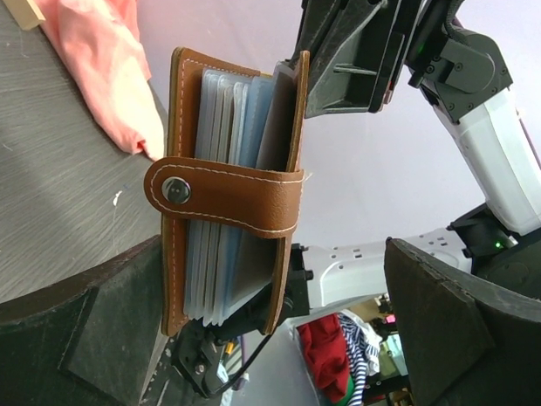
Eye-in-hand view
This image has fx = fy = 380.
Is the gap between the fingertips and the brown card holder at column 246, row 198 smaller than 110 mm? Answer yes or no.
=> Yes
